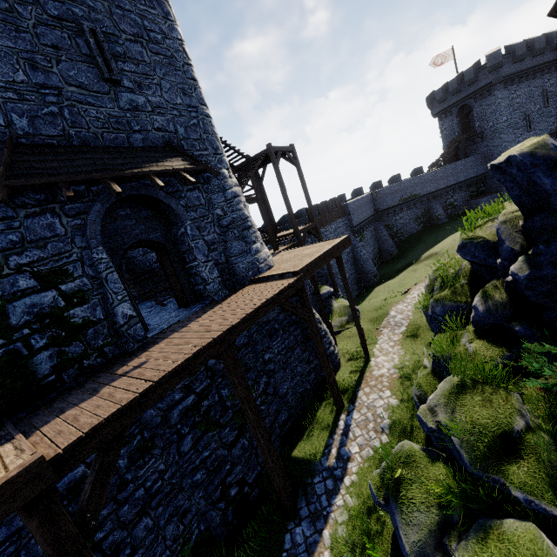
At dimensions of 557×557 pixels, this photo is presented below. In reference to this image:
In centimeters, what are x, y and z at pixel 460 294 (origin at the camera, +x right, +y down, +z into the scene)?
(612, 54, 935)

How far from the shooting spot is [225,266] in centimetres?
1100

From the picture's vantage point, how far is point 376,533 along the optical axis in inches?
270

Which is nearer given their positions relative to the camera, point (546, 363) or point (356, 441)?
point (546, 363)

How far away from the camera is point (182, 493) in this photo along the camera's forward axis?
7531 millimetres

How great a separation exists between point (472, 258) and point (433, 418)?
5479 millimetres

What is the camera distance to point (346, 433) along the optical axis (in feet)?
32.4

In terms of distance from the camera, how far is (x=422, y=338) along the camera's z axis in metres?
13.5

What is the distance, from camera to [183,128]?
1029cm

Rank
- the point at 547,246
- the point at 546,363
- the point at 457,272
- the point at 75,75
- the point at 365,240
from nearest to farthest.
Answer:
1. the point at 546,363
2. the point at 547,246
3. the point at 75,75
4. the point at 457,272
5. the point at 365,240

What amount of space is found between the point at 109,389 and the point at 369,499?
7.34m

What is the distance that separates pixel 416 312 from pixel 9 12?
748 inches

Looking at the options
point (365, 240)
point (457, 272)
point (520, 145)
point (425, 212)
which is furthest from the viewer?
point (425, 212)

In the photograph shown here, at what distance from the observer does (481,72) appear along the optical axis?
33.0m

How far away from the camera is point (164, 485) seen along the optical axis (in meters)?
7.28

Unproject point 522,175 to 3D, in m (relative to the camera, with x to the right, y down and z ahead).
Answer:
(6.58, -2.78, 7.51)

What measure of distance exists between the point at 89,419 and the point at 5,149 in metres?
6.13

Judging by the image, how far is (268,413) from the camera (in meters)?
10.4

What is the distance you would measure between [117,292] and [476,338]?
9.91 meters

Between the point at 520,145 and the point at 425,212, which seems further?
the point at 425,212

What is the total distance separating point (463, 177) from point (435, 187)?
4213 millimetres

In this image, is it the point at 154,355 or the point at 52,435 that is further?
the point at 154,355

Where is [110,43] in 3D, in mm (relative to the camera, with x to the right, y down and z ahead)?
(-5174, -7271, 8602)
